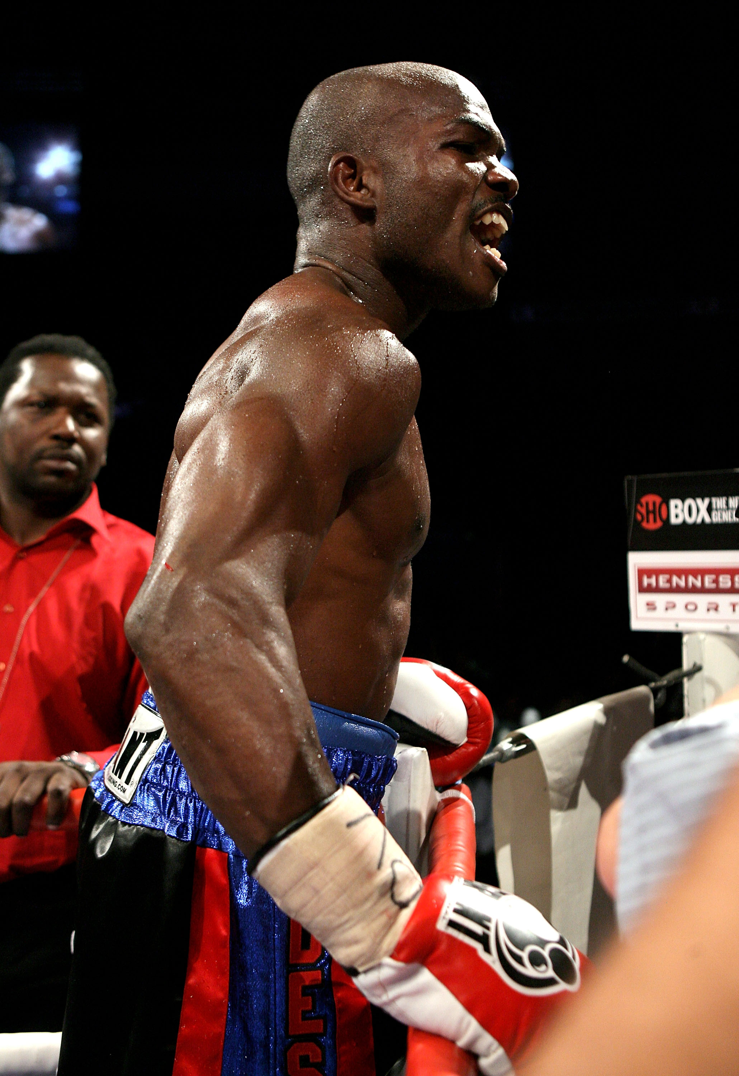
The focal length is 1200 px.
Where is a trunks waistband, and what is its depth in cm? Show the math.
Location: (198, 822)
Endpoints: (105, 811), (396, 742)
Apparent size = √((396 − 105)² + (811 − 742)²) = 299 px
Real size ≈ 26.8 cm
Depth = focal length × real size / apparent size = 1200 × 26.8 / 299 = 107.6 cm
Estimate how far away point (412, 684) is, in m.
1.48
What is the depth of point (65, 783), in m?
1.32
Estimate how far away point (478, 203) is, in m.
1.19
